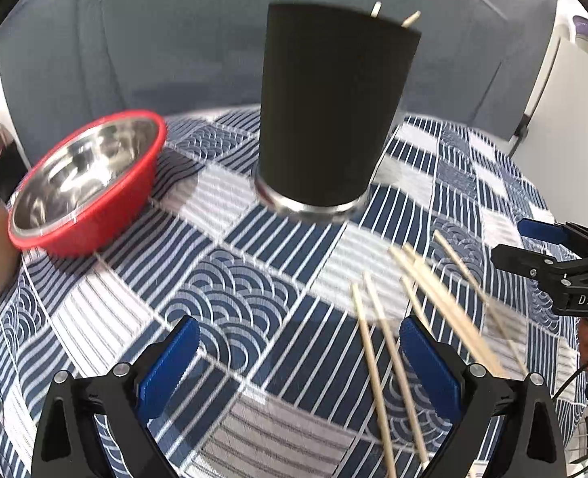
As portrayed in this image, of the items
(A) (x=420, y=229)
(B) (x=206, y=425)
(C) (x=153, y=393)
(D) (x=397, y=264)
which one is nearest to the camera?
(C) (x=153, y=393)

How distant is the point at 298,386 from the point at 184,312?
0.086m

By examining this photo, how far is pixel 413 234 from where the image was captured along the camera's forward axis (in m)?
0.212

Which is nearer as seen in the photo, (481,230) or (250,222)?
(250,222)

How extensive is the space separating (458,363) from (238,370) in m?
0.116

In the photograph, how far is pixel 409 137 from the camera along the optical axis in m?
0.344

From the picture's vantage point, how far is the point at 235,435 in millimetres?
104

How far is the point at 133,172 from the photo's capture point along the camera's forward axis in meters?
0.138

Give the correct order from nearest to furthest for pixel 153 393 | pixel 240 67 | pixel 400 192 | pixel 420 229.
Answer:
pixel 153 393
pixel 420 229
pixel 400 192
pixel 240 67

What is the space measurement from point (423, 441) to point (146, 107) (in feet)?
1.542

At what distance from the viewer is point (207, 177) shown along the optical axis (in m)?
0.230

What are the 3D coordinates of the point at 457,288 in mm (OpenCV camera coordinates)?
(142, 42, 179)

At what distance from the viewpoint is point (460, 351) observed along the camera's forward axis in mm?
143

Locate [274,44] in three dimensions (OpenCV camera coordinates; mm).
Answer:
(-13, -122, 121)

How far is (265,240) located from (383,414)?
14.9 centimetres

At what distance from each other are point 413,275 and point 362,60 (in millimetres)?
159

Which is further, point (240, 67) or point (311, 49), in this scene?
point (240, 67)

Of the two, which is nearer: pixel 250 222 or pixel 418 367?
pixel 418 367

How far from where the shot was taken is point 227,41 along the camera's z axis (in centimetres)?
24.1

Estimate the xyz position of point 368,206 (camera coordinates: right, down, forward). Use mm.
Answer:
(71, -31, 228)

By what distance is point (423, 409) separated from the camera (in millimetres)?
117

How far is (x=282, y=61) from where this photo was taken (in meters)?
0.125

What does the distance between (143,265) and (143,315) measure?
41mm
